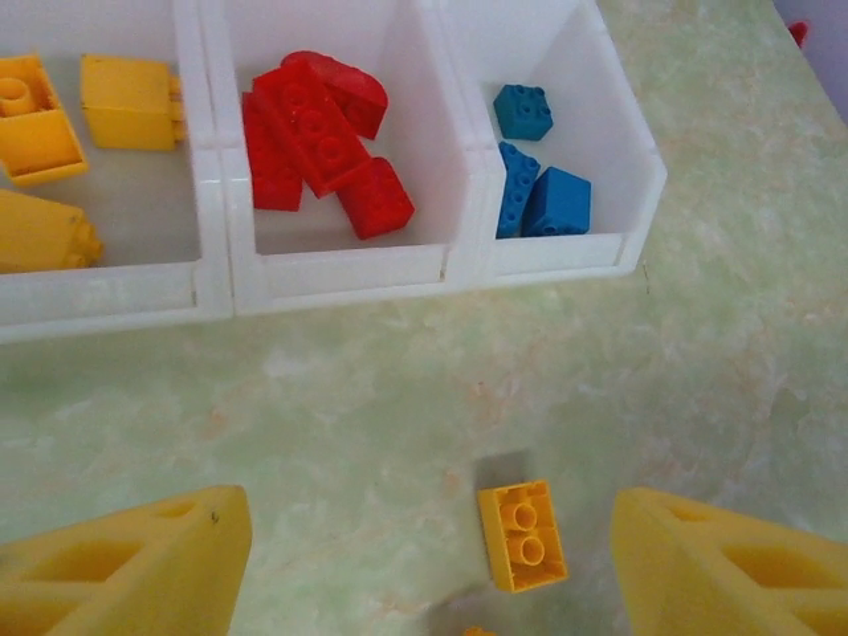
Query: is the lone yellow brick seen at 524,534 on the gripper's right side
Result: yep
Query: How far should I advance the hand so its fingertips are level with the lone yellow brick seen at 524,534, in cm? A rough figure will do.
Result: approximately 11 centimeters
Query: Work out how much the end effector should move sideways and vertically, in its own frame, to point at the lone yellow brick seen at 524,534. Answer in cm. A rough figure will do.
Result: right: 5 centimeters, down: 15 centimeters
